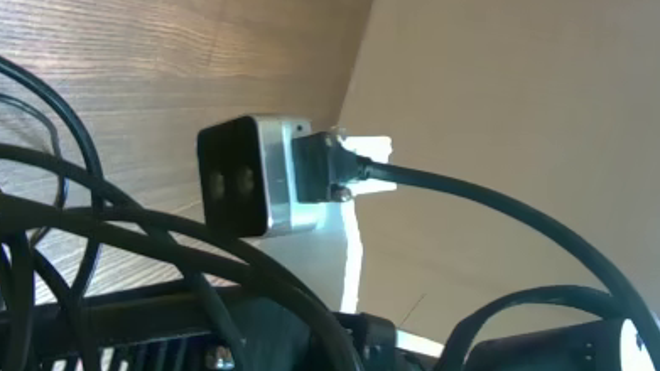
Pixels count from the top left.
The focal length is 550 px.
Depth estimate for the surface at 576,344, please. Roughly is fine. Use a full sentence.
As far as I can tell, the surface at 576,344 is 17 cm from the camera.
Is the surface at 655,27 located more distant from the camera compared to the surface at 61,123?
Yep.
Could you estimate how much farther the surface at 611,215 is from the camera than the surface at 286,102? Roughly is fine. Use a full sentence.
Relative to the camera, the surface at 611,215 is deeper than the surface at 286,102 by 17 cm.
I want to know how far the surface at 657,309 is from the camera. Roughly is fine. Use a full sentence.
The surface at 657,309 is at a depth of 82 cm.
